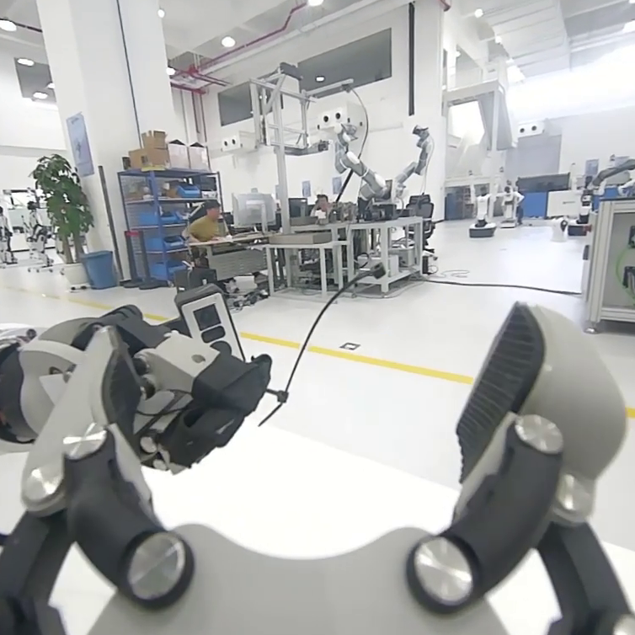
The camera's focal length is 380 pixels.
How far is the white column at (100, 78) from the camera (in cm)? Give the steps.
True size: about 124.0 cm
Edge pixels: (55, 88), (166, 66)
Size in pixels = sqrt((166 - 55)^2 + (88 - 66)^2) = 113 px
Distance = focal length * true size / size in pixels = 380 * 124.0 / 113 = 417.0 cm
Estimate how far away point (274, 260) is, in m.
4.210
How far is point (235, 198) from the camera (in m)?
4.152
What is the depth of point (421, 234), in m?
4.367
